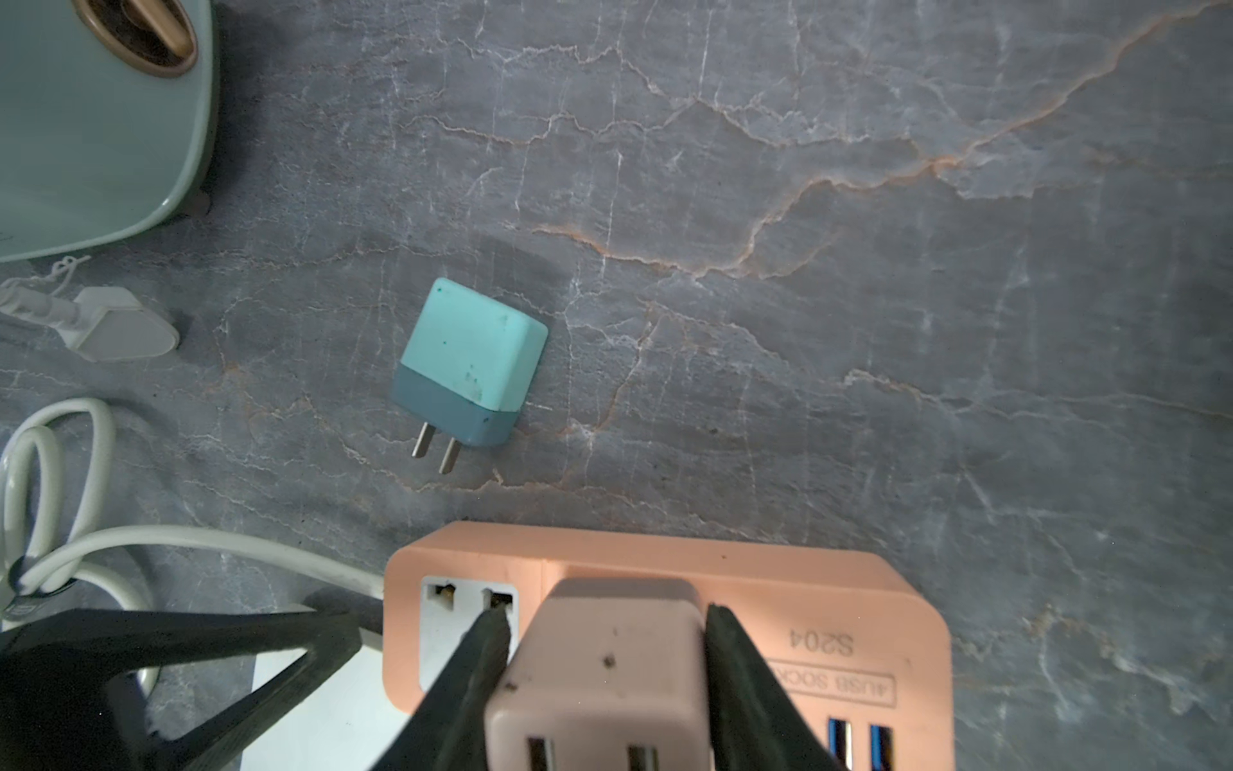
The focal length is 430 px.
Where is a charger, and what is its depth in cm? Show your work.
Location: (601, 674)
Edges: (505, 675), (706, 675)
Size in the image = 706 - 505 = 201 px
Physical size ~ 3.7 cm
Depth = focal length * physical size / size in the image = 430 * 3.7 / 201 = 7.9 cm
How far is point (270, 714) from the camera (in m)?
0.142
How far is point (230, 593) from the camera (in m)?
0.203
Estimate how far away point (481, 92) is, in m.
0.180
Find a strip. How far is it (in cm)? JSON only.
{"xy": [801, 587], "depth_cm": 11.0}
